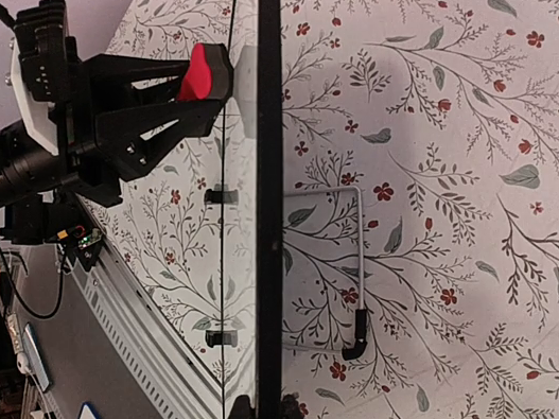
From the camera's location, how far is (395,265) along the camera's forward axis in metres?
0.295

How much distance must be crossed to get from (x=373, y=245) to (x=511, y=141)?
0.149 metres

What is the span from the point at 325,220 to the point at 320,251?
0.030 m

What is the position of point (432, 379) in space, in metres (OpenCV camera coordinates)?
(0.132, 0.142, 0.266)

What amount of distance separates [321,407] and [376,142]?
0.255 m

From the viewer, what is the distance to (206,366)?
39.2cm

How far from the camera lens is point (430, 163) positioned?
28.5 cm

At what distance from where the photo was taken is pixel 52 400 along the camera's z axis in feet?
2.052

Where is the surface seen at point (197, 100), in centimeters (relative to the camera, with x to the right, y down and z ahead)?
(-5.0, -6.9, 21.5)

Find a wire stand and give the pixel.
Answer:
(361,258)

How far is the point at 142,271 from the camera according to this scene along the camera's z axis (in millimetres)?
460

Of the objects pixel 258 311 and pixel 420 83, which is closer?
pixel 258 311

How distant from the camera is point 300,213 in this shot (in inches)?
13.57

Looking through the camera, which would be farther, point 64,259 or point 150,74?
point 64,259

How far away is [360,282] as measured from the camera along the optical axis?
1.014 ft

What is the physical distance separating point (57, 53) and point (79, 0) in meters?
0.557

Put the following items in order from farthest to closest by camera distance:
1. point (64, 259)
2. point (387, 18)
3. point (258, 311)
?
1. point (64, 259)
2. point (387, 18)
3. point (258, 311)

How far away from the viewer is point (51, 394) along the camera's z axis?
628 millimetres
